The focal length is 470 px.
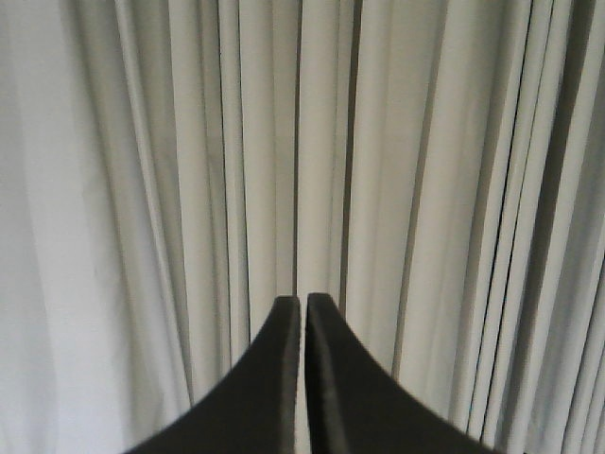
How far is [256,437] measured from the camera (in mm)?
61

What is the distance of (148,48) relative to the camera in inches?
34.11

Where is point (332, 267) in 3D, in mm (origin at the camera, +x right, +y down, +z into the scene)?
(65, 122, 1043)

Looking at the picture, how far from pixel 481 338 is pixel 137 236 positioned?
30.35 inches

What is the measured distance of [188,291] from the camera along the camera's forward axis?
1.006 m

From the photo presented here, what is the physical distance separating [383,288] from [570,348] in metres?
0.435

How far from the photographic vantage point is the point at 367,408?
69 millimetres

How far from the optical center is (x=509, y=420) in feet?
3.685

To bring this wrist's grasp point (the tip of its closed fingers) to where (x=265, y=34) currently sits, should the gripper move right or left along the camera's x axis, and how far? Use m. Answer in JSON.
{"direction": "left", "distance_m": 0.068}

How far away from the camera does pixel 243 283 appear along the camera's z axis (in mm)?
1012

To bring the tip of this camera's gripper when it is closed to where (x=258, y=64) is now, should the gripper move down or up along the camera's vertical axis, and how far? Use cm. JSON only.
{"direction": "up", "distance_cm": 29.7}

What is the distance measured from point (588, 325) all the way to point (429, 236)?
0.425m

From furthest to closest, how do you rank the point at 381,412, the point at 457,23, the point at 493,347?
the point at 493,347 > the point at 457,23 > the point at 381,412

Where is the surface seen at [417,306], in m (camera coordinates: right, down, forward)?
(0.250, 0.207, 1.030)

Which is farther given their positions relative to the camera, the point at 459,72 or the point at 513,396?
the point at 513,396

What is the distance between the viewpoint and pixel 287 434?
6.2 centimetres

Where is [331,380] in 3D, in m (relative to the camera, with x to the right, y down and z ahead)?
(0.005, 0.028, 0.078)

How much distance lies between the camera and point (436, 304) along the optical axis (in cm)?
103.7

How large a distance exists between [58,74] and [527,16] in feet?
2.654

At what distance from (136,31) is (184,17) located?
0.093 meters

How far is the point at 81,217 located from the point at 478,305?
32.30 inches

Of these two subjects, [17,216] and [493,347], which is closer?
[17,216]

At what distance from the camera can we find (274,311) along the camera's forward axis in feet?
0.336

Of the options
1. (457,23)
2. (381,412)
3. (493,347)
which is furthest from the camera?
(493,347)

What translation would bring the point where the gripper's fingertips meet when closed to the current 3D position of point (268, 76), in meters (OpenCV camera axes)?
(-0.063, -0.281, 0.740)

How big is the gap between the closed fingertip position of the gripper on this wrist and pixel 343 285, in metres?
0.948

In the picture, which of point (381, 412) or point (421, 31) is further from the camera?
point (421, 31)
